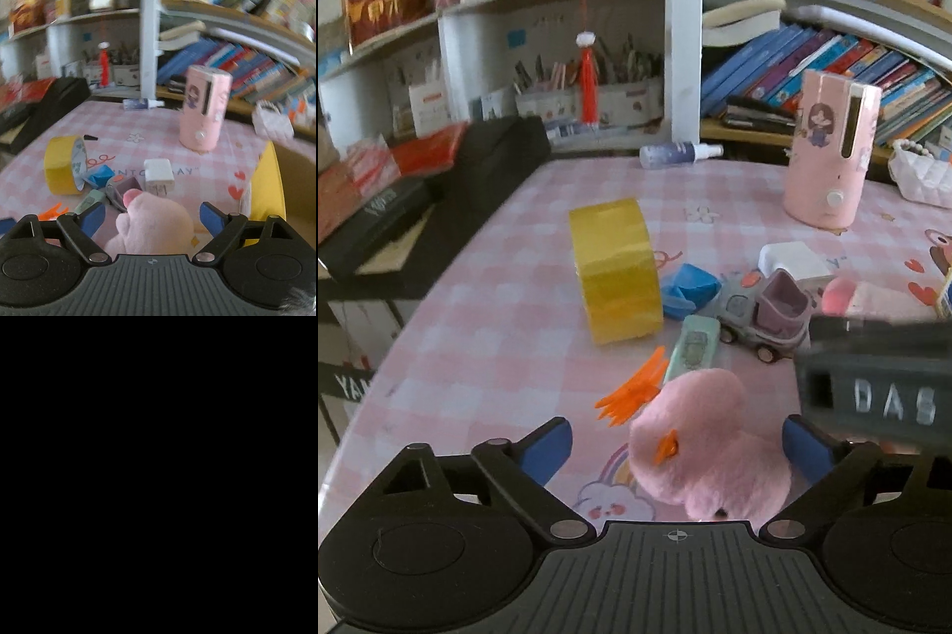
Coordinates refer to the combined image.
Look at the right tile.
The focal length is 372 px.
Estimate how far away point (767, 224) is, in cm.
36.9
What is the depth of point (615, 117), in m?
0.604
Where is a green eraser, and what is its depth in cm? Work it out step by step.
Location: (695, 349)
Edges: (674, 347), (713, 360)
Size in the image = √((713 - 674)² + (360 - 347)²) = 41 px
Actual size ≈ 2.5 cm
Distance = focal length · actual size / size in the image = 372 · 2.5 / 41 = 22.7 cm
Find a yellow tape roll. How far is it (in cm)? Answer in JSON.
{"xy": [616, 272], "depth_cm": 19.7}
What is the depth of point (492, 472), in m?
0.076
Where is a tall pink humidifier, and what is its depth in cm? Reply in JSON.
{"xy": [829, 148], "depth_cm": 30.7}
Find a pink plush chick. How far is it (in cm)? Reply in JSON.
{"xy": [708, 445], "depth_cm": 14.6}
